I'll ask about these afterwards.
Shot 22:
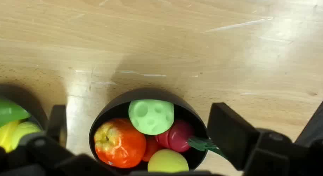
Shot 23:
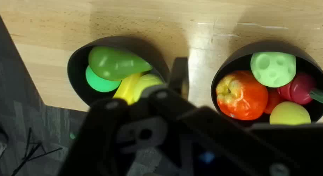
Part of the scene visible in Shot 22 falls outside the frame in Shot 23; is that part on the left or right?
right
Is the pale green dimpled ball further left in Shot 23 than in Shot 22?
no
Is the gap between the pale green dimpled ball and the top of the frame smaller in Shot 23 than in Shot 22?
yes
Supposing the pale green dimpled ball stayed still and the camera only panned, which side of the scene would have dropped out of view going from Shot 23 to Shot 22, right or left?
left
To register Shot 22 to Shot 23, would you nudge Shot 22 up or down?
up
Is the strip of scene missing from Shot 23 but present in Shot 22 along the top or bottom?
top
